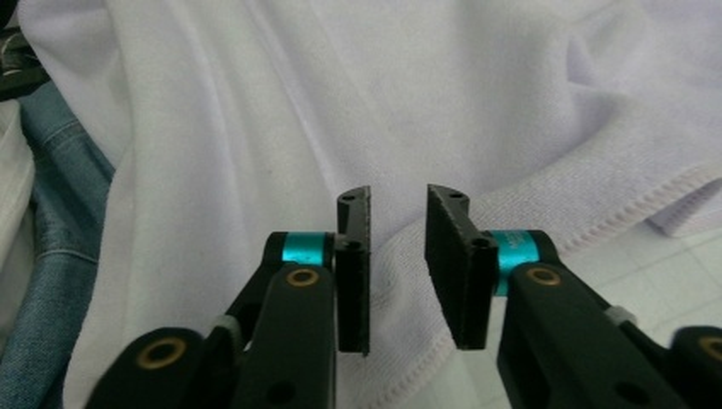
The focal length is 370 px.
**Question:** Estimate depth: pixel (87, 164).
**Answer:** Around 28.4 cm

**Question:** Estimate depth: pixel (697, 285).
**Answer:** Around 14.4 cm

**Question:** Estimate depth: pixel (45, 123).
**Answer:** Around 29.0 cm

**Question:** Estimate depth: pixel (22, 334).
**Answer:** Around 20.1 cm

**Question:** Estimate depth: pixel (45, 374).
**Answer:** Around 20.2 cm

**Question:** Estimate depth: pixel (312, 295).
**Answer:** Around 6.6 cm

